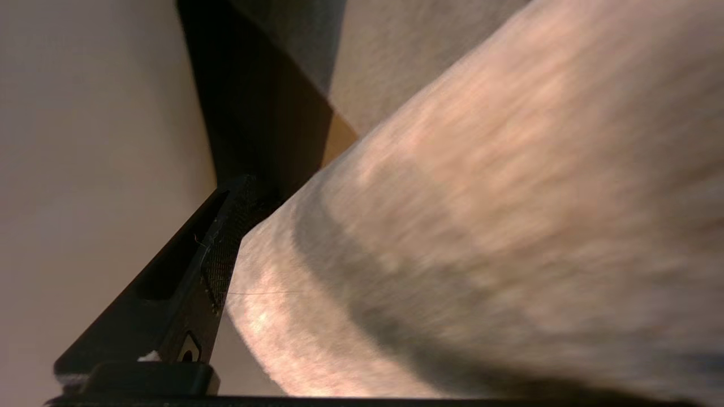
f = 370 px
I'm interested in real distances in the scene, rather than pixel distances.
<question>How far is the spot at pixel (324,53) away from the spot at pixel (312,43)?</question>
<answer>2.1 cm</answer>
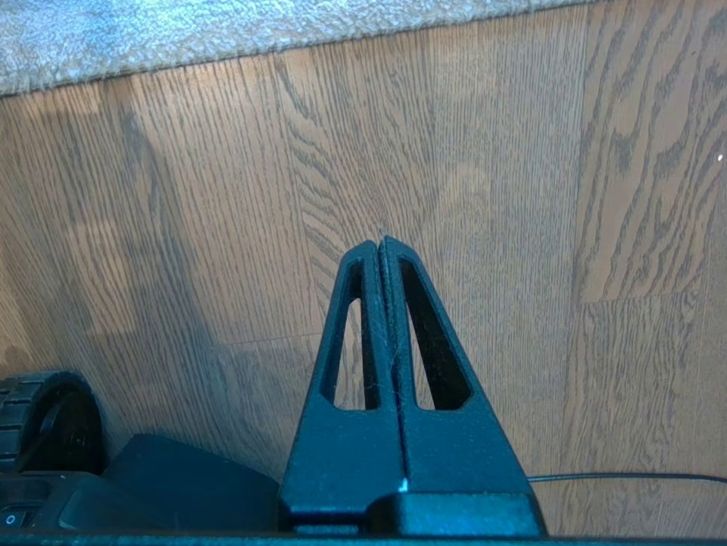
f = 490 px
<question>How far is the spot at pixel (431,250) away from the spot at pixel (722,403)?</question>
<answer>37.3 cm</answer>
